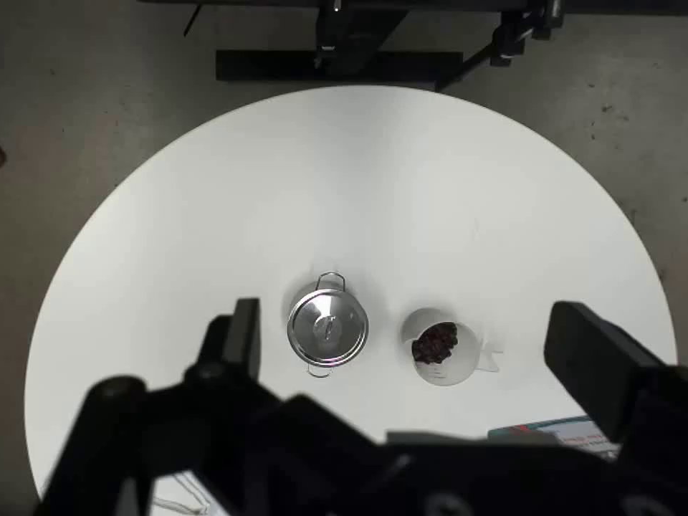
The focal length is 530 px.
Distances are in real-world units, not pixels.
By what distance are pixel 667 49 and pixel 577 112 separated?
0.274 meters

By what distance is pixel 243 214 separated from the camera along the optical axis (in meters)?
0.678

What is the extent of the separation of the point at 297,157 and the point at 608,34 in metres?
1.155

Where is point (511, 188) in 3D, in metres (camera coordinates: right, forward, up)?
(0.221, 0.720, 0.092)

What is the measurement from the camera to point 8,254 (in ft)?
4.529

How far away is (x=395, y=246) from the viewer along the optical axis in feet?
2.339

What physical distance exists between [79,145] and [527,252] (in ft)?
3.848

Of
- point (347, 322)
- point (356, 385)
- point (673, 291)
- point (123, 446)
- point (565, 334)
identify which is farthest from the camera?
point (673, 291)

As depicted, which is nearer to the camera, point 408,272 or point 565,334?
point 565,334

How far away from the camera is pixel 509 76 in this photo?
1421 millimetres

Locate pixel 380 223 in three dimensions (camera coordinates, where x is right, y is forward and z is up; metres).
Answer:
(0.047, 0.705, 0.045)

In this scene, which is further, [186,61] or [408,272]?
[186,61]

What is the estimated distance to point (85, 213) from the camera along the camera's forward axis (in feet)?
4.547

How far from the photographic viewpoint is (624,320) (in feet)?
2.499

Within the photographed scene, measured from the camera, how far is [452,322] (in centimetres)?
68.2

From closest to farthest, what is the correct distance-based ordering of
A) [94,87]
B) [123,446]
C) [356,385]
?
[123,446] → [356,385] → [94,87]

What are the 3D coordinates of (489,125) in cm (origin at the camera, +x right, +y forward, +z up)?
(18.9, 70.6, 17.3)

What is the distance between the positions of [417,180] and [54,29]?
3.729 feet

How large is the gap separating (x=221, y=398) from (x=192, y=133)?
603mm

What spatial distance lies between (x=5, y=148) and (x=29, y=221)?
199 millimetres

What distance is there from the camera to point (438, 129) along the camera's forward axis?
69.8cm

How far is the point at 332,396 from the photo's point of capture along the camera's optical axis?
73.6 cm

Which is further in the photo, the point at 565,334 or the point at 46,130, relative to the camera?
the point at 46,130
